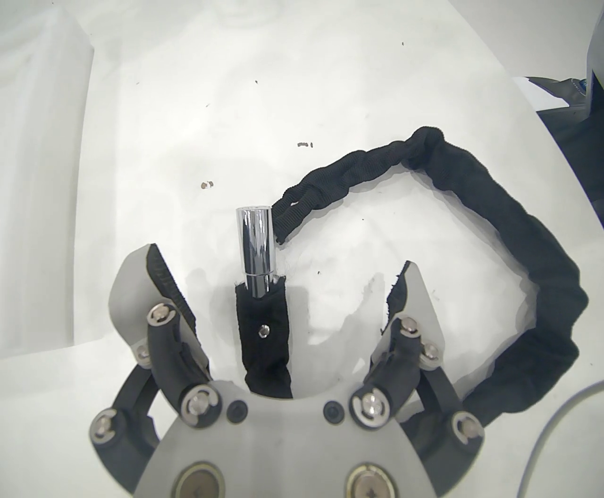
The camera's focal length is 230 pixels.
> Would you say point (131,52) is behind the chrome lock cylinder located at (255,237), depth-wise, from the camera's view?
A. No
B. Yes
B. Yes
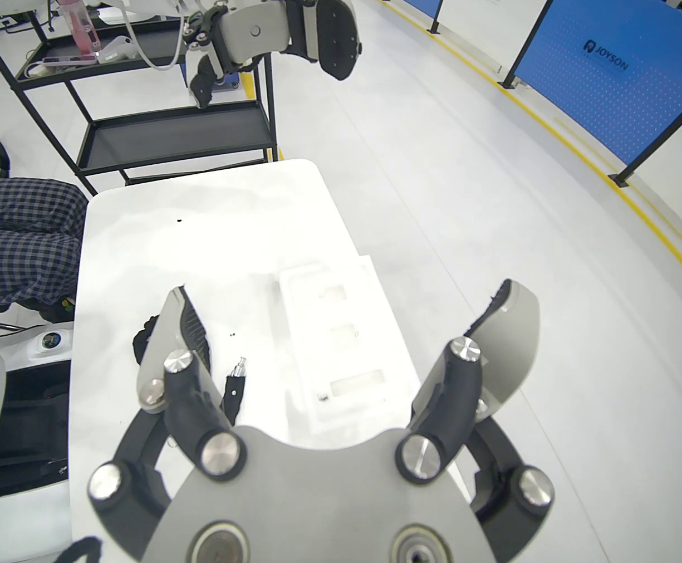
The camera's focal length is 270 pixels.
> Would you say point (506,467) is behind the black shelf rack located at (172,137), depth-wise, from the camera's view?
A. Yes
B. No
B. No
